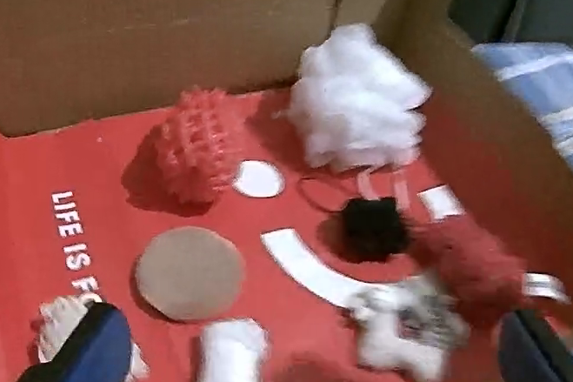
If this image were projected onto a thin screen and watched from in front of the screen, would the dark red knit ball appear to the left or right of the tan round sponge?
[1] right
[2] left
1
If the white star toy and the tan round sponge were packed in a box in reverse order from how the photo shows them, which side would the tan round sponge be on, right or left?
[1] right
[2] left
1
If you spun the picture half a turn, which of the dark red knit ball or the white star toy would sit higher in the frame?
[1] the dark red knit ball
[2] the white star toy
2
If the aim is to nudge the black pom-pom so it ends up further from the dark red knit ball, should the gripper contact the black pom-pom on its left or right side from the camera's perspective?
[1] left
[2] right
2
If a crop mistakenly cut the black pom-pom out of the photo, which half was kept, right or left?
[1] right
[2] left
2
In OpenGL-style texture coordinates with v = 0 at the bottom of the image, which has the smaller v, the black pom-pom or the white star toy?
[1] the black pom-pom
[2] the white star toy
2
